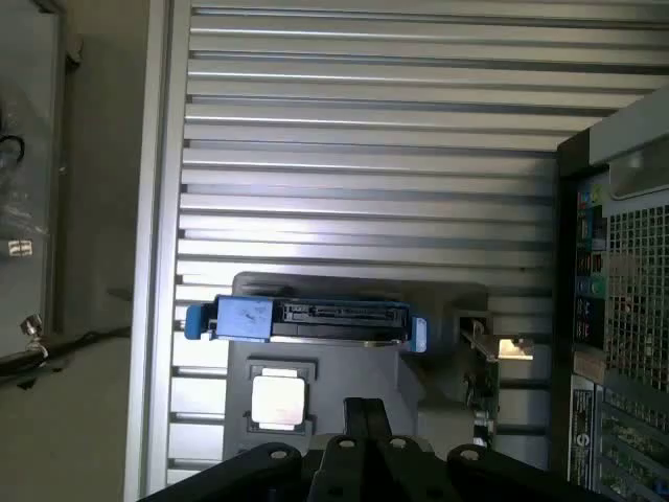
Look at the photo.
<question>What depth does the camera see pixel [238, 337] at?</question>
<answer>Looks like 19.3 cm.</answer>
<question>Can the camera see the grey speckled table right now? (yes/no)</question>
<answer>No</answer>
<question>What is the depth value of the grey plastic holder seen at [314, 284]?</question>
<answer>I'd say 35.5 cm.</answer>
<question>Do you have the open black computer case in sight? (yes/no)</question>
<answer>Yes</answer>
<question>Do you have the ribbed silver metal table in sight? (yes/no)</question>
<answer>Yes</answer>
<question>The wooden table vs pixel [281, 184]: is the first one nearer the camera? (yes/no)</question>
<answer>I'd need a view that shows the wooden table, and this one doesn't.</answer>
